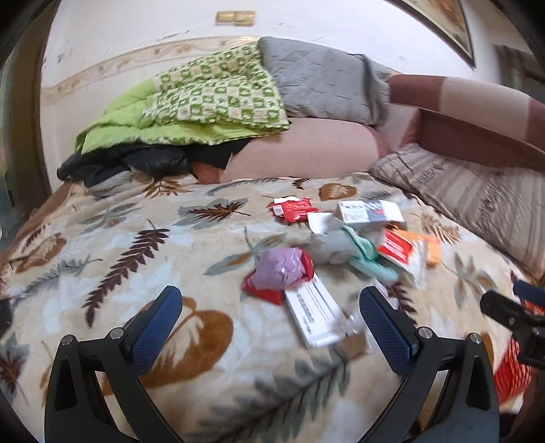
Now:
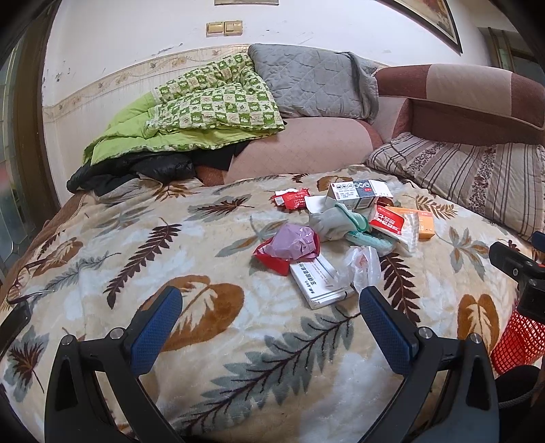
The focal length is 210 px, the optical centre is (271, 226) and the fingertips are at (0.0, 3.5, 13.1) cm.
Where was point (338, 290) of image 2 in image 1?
[338, 330]
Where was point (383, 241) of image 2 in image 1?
[388, 270]
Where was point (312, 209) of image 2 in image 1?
[314, 228]
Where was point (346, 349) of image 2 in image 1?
[342, 396]
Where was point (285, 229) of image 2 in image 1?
[283, 249]
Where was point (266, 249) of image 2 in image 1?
[261, 271]
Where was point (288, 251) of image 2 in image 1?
[285, 276]
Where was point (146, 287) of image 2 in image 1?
[126, 305]
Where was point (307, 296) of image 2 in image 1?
[303, 335]
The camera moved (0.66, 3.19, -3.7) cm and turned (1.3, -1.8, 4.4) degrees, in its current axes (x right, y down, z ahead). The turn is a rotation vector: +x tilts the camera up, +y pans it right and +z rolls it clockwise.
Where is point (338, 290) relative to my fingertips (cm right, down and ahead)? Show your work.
Match in image 1: (338, 330)
Lens distortion: too large to triangulate
Depth ~ 21.4 cm
Right of the camera ~ 7.3 cm
Down from the camera ~ 7.0 cm
Offset = (right, down, depth) - fingertips = (7.3, 7.0, 21.4) - (0.0, 3.5, 13.1) = (7.3, 3.5, 8.3) cm
If I closed now, would that point be between the fingertips? no
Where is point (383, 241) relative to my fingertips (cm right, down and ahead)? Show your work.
Match in image 1: (388, 270)
Lens distortion: too large to triangulate
Depth ~ 28.5 cm
Right of the camera ~ 16.9 cm
Down from the camera ~ 2.2 cm
Offset = (right, down, depth) - fingertips = (16.9, 2.2, 28.5) - (0.0, 3.5, 13.1) = (16.9, -1.3, 15.4) cm
If I closed now, would that point be between the fingertips? no
